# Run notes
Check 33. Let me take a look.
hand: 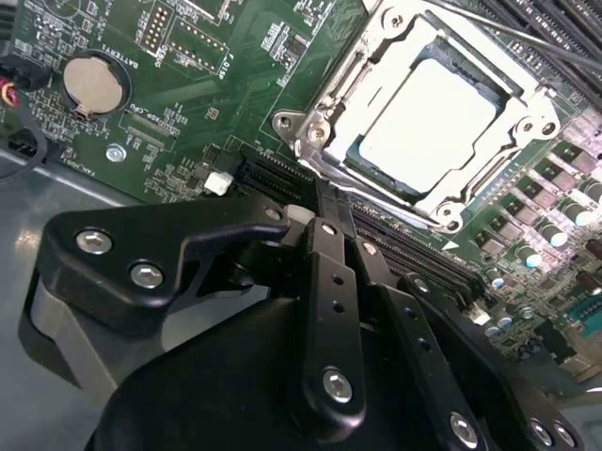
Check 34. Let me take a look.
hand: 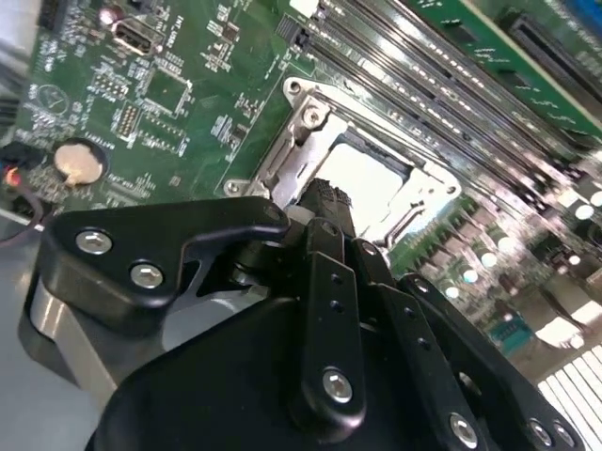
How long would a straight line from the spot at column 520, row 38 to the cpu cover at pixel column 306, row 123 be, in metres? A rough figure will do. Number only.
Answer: 0.09
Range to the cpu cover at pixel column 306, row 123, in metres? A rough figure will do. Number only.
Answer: 0.16
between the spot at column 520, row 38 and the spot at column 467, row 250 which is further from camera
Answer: spot at column 467, row 250
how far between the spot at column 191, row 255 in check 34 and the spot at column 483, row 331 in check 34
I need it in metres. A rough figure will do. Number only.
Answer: 0.23
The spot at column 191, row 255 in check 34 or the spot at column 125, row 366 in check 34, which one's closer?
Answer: spot at column 125, row 366 in check 34
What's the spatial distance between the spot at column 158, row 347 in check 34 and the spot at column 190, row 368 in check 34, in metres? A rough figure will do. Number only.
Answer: 0.01
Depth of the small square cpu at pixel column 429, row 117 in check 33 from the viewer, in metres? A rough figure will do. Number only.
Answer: 0.14
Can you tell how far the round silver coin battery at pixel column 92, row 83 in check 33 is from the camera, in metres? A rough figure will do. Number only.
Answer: 0.13
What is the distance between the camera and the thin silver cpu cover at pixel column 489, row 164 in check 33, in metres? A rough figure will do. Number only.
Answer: 0.16
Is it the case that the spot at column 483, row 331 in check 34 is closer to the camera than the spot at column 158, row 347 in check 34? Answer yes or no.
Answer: no
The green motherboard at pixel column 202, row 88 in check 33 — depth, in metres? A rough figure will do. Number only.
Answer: 0.14
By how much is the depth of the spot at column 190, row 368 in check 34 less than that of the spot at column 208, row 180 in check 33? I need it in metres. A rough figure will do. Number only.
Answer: 0.08
